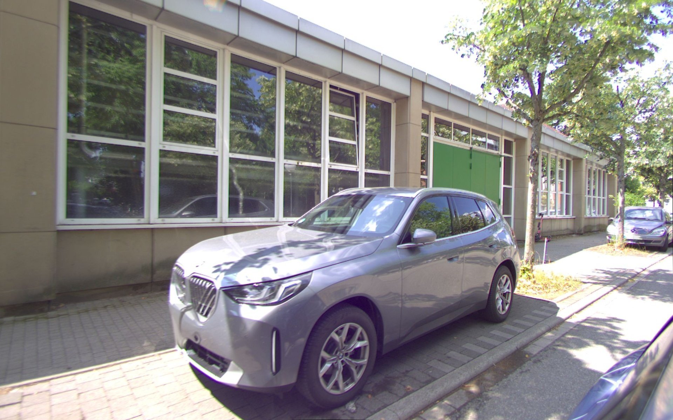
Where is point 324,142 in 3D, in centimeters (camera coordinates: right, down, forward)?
(-17, -136, 780)

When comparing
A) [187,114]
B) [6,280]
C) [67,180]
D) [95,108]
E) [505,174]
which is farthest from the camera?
[505,174]

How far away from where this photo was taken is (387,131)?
977 centimetres

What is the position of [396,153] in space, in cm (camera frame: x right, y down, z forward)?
(172, -136, 926)

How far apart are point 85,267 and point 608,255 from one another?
44.0ft

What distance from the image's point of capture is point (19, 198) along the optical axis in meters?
4.13

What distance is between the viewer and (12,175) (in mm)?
4075

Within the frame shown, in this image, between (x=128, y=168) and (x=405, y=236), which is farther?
(x=128, y=168)

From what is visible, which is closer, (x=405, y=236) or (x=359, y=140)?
(x=405, y=236)

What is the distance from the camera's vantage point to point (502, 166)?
13.5 meters

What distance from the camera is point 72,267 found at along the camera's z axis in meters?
4.74

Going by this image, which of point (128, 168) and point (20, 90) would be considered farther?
point (128, 168)

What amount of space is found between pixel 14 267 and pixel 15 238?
1.06 ft

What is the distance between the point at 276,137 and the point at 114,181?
2.89m

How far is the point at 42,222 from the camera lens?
427 centimetres

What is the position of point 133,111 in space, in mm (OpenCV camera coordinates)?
(-3268, -1497, 5724)

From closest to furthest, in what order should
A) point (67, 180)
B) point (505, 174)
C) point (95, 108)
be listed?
point (67, 180) < point (95, 108) < point (505, 174)

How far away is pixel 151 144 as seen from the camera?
18.1 ft

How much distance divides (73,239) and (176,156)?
82.8 inches

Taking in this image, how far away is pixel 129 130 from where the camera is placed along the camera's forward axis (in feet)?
18.4

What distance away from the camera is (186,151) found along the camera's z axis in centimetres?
585

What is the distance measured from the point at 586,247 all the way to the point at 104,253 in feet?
47.6

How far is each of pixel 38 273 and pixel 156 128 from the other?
2.51 metres
